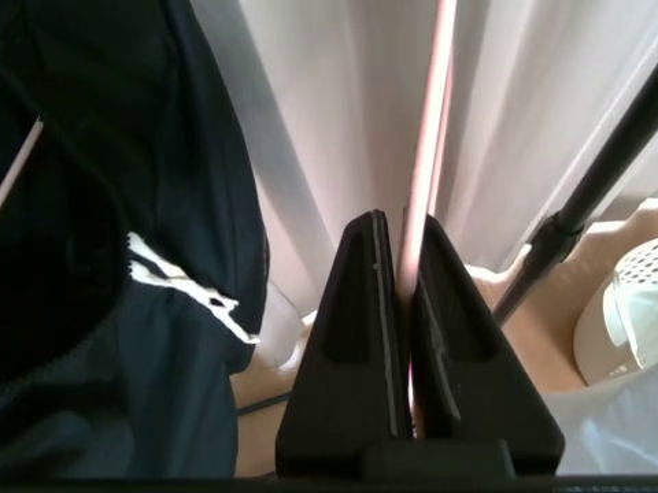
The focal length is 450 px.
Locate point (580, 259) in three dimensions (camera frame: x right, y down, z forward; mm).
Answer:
(732, 38, 1269)

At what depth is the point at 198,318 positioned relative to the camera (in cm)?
37.8

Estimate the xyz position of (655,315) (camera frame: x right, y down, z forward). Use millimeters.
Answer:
(874, 186, 1146)

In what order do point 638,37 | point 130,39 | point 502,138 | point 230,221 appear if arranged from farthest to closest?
point 502,138
point 638,37
point 230,221
point 130,39

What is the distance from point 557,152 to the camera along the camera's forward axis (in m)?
0.791

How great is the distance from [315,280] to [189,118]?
2.368 feet

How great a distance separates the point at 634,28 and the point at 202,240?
610 mm

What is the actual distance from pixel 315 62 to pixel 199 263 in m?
0.262

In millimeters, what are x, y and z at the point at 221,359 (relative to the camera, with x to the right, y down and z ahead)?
(-99, 104, 418)

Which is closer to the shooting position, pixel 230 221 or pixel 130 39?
pixel 130 39

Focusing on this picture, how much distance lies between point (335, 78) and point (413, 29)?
0.101 metres

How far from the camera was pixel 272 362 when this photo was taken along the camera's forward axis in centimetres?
121.6

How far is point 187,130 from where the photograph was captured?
0.324 m

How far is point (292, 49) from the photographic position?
0.456 metres

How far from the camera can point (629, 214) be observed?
1248mm

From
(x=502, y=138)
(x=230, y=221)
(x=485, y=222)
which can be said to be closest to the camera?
(x=230, y=221)

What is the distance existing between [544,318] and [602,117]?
0.660 meters

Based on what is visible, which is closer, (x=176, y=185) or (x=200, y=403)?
(x=176, y=185)

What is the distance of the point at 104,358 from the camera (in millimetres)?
292

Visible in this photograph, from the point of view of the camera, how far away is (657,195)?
116.3 centimetres

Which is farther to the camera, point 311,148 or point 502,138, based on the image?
point 502,138

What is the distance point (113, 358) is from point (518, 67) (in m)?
0.643

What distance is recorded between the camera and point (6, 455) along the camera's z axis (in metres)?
0.239
